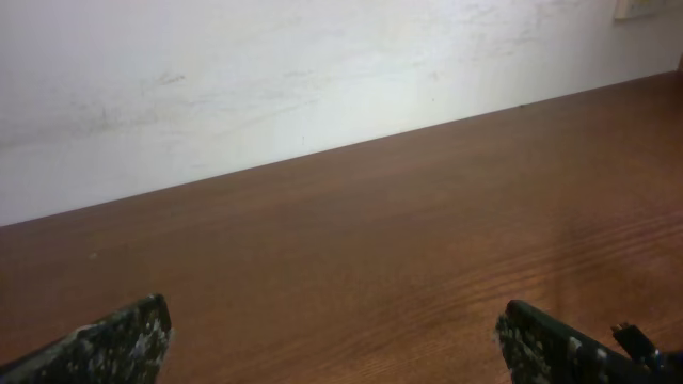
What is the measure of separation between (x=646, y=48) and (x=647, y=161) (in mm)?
484

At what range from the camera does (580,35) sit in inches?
27.89

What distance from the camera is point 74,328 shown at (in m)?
0.337

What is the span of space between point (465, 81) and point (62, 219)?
741mm

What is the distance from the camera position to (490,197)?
0.449 meters

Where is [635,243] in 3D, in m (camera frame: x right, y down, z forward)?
(0.296, 0.052, 0.346)

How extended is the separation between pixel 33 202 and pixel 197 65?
337 millimetres

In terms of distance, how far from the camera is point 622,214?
1.267ft

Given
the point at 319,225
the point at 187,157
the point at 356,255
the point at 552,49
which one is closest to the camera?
the point at 356,255

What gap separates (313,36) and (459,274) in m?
0.430

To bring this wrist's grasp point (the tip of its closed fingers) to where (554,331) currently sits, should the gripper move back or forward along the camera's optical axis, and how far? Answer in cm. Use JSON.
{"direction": "back", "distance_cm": 2.1}

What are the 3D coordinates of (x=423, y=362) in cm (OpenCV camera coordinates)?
(6.2, 13.0, 26.5)

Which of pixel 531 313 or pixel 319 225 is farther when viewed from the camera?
pixel 319 225

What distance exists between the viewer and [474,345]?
0.890 feet

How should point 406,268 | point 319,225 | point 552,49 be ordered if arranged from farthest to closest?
1. point 552,49
2. point 319,225
3. point 406,268

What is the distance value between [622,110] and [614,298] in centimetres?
53.2

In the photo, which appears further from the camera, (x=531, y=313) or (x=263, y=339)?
(x=263, y=339)

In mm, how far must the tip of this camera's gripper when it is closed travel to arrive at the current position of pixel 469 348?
220

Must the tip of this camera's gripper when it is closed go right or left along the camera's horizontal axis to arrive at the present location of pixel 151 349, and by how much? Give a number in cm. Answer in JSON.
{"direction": "left", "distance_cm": 4.7}

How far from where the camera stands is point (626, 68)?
78.4 centimetres

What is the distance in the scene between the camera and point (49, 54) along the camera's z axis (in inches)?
18.50

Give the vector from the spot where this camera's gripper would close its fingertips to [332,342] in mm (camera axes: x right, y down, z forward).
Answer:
(-7, 92, 194)

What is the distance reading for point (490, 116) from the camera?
0.703 m

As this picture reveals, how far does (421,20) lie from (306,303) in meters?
0.515

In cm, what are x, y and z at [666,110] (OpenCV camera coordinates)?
(59.5, -15.1, 62.9)

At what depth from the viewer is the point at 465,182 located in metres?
0.489

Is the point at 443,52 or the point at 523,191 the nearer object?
the point at 523,191
